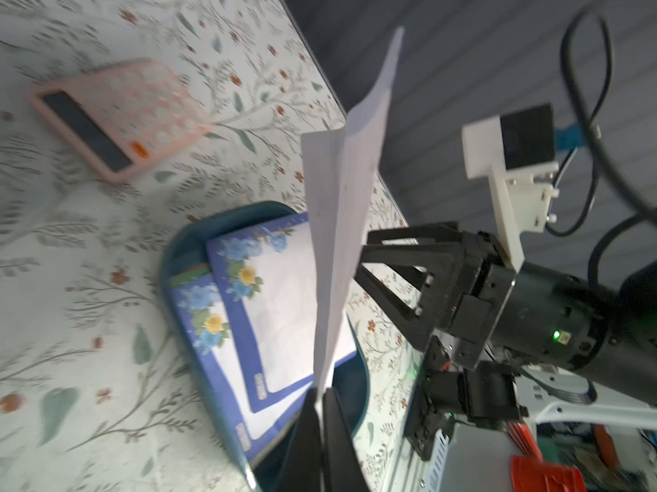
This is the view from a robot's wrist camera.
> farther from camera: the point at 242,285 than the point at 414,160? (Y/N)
N
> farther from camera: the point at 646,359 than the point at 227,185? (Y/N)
N
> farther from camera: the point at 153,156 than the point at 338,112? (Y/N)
N
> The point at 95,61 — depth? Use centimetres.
roughly 26.1 cm
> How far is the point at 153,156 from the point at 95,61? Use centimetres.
roughly 10.4 cm
